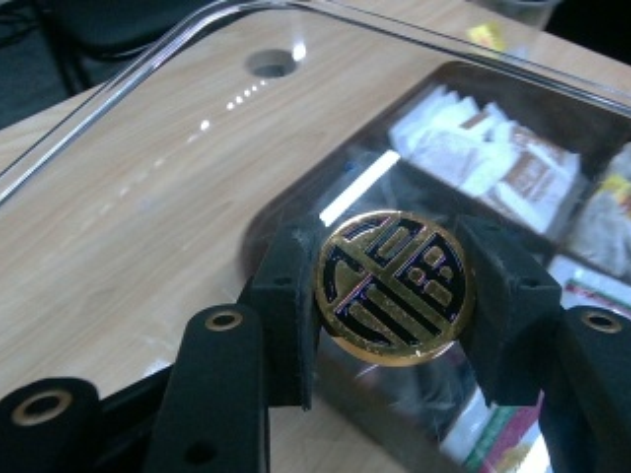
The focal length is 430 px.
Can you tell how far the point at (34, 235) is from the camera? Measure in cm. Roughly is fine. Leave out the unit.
29

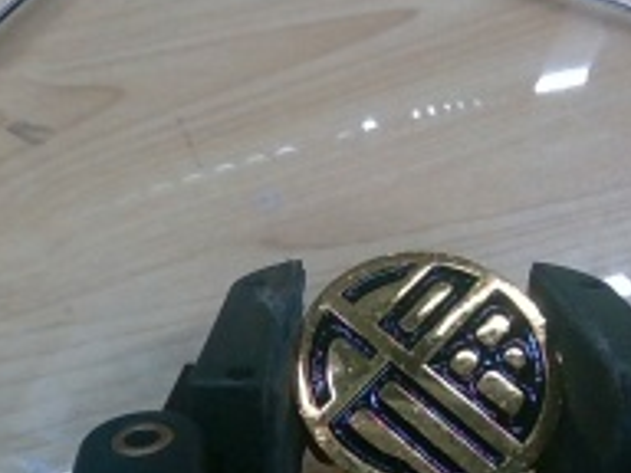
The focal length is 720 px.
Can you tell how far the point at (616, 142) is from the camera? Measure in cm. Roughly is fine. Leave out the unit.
15

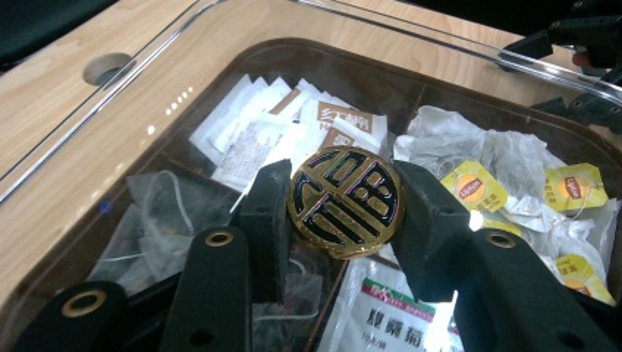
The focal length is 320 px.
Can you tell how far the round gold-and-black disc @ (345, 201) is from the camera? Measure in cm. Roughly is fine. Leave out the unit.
9

